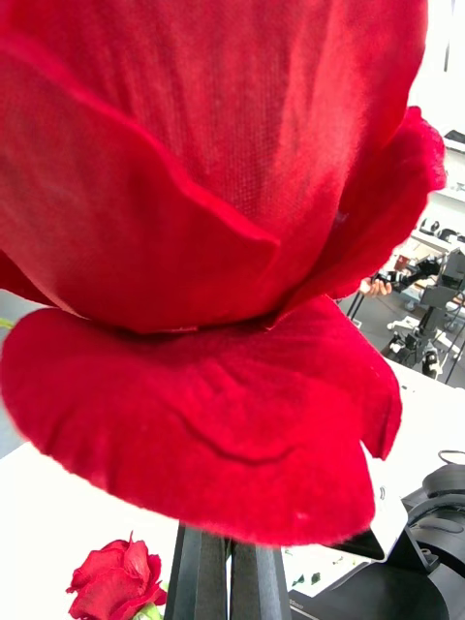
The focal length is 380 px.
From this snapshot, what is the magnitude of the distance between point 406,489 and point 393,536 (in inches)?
21.21

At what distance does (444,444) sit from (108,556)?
0.640m

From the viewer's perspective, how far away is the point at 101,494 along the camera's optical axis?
1.478ft

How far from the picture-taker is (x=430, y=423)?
75.4 cm

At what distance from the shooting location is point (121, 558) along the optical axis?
33.4 centimetres

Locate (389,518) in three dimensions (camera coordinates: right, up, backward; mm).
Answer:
(67, -88, -158)

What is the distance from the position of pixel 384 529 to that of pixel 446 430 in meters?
0.678

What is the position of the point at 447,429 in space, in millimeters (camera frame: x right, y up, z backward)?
(414, -229, -720)

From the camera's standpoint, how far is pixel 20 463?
1.486 ft

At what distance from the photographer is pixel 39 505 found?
0.416 meters

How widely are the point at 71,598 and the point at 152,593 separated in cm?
9.0

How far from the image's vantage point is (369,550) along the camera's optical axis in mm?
155

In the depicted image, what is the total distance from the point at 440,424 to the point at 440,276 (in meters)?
0.410

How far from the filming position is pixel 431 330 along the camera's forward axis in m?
1.021

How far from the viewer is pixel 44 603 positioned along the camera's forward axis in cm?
34.1

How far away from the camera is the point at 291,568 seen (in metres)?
0.445

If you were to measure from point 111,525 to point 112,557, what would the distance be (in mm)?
98

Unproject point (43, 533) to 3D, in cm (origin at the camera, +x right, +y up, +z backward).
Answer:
(-19.6, -23.3, -39.2)
